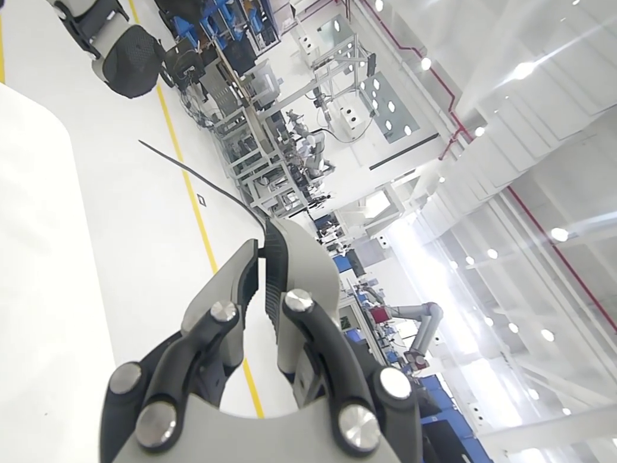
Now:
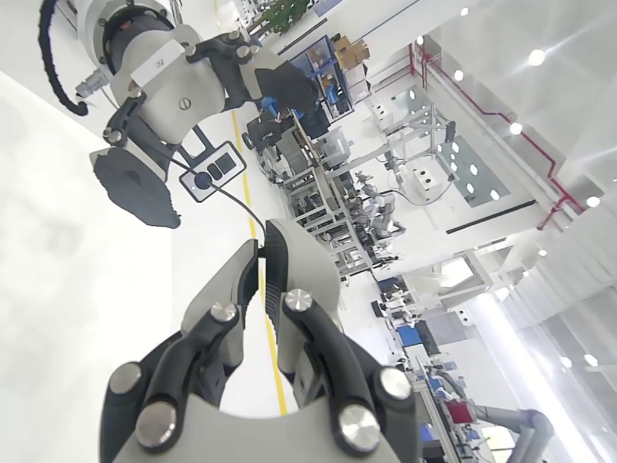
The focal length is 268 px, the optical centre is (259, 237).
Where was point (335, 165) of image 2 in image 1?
[265, 105]
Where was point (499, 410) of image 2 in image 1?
[407, 307]
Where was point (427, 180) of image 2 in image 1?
[353, 118]
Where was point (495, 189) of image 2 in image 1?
[408, 125]
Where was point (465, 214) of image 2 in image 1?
[384, 150]
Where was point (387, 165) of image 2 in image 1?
[316, 103]
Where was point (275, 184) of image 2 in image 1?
[205, 128]
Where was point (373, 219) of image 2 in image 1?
[306, 160]
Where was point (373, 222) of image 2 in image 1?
[306, 163]
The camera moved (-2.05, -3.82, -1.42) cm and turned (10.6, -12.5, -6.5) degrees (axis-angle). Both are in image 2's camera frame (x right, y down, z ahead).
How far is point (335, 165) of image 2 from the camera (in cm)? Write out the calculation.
Same point in image 1: (265, 105)
Lens distortion: small
Corrected for the turn = (265, 105) rotated by (-10.6, 12.5, 6.5) degrees = (334, 164)
Shift in x = 334 - 335 = -1 px, too small to triangulate
Depth by eye ≈ 467.7 cm
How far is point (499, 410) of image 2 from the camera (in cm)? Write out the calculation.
Same point in image 1: (407, 307)
Lens distortion: small
Corrected for the turn = (407, 307) rotated by (-10.6, 12.5, 6.5) degrees = (498, 406)
Shift in y = 406 - 410 = -4 px, too small to triangulate
Depth by eye ≈ 253.6 cm
